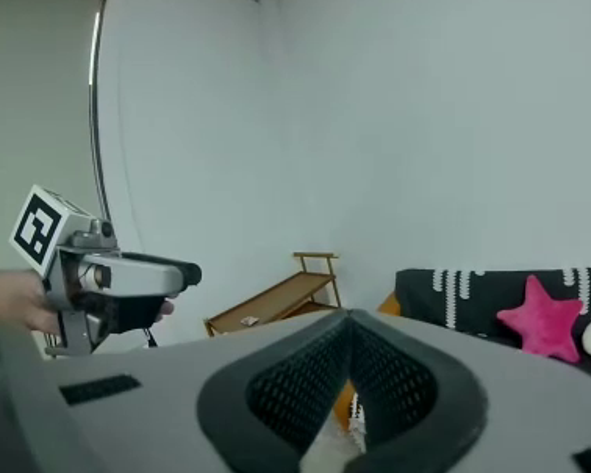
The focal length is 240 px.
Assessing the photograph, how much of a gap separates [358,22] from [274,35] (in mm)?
694

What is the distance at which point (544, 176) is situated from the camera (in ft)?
1.913

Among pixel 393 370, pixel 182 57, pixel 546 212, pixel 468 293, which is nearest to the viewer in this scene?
pixel 393 370

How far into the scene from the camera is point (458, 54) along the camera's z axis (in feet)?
2.190

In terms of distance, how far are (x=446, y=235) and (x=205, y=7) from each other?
2004mm

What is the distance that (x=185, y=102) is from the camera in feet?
3.757

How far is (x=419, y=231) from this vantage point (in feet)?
3.510

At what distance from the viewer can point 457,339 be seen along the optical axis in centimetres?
7.5

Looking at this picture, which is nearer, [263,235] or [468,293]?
[468,293]

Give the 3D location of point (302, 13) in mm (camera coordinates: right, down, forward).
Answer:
(-33, -1458, 1178)

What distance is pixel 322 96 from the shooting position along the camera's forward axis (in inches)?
49.38

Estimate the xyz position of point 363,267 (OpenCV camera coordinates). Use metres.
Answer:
(0.404, 0.192, 1.399)

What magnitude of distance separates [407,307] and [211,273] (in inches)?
40.10

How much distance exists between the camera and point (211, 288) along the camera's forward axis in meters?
1.257

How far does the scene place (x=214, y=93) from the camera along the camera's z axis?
1.244 meters

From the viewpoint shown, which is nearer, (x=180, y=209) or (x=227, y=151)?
(x=180, y=209)

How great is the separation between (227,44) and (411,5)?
1148mm

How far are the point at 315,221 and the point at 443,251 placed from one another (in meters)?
0.827

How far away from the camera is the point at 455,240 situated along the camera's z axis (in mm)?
945

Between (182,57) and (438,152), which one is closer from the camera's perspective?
(438,152)

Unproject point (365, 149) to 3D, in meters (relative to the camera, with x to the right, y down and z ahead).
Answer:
(0.361, -0.461, 1.161)

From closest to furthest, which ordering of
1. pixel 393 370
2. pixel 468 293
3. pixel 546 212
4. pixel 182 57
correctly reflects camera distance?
pixel 393 370 → pixel 546 212 → pixel 468 293 → pixel 182 57

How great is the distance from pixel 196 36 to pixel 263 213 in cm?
116.6
